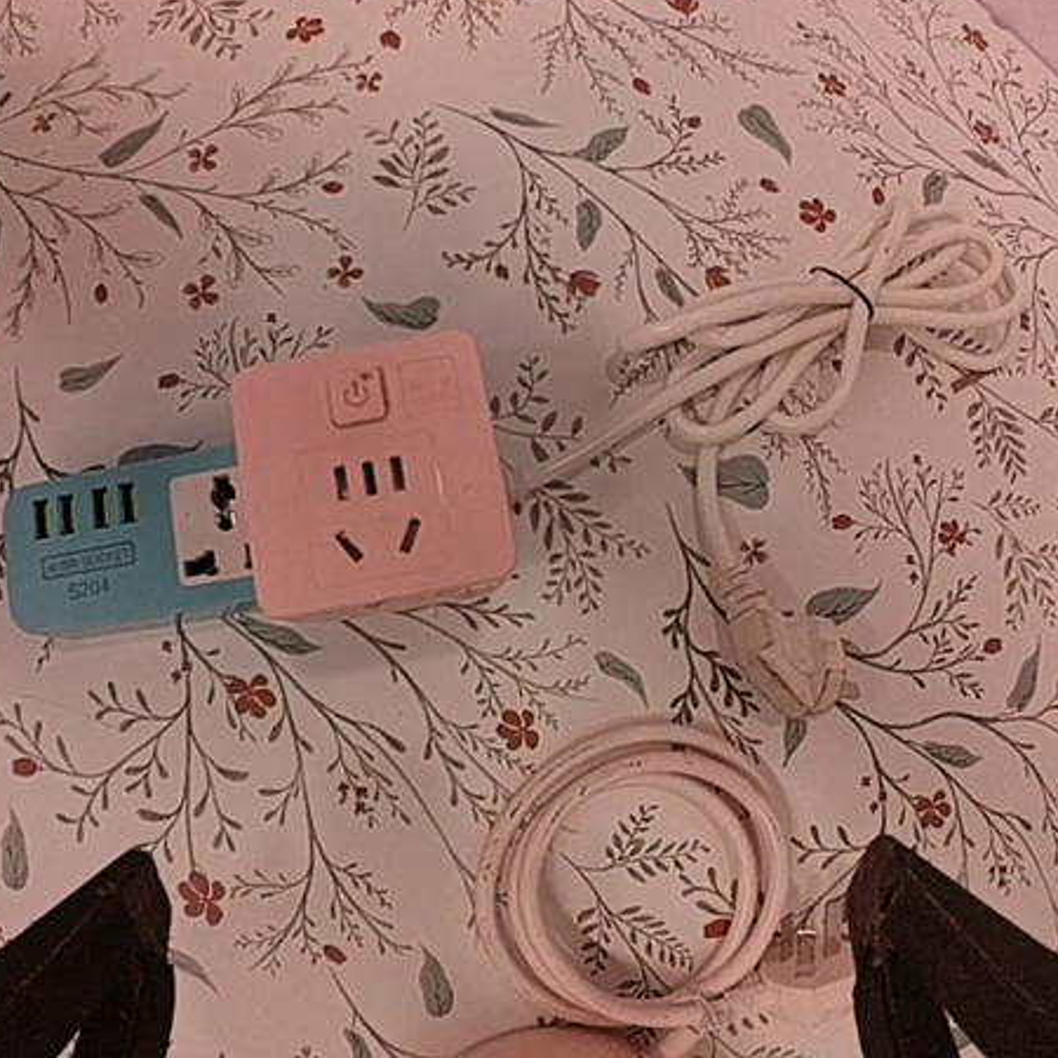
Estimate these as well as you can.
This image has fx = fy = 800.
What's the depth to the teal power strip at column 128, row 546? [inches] 9.0
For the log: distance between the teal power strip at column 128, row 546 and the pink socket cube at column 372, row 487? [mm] 101
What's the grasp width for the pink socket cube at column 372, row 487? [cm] 5.8
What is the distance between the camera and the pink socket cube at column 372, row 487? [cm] 17.6
